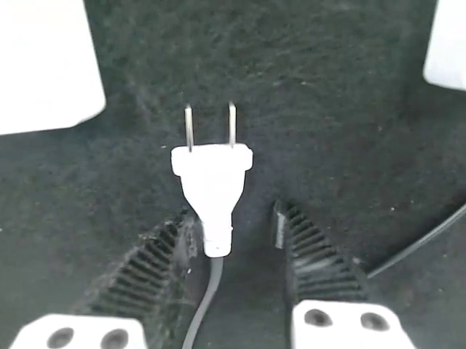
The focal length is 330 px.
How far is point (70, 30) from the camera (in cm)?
8.5
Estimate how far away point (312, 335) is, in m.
0.070
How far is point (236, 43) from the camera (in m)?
0.093
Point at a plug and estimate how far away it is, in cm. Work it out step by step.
Pixel: (213, 175)
Opposite edges: (183, 190), (251, 163)
Size in pixels = √((251 - 183)² + (190 - 163)²) = 73 px
Physical size ≈ 2.3 cm
Depth = focal length × physical size / size in pixels = 330 × 2.3 / 73 = 10.4 cm
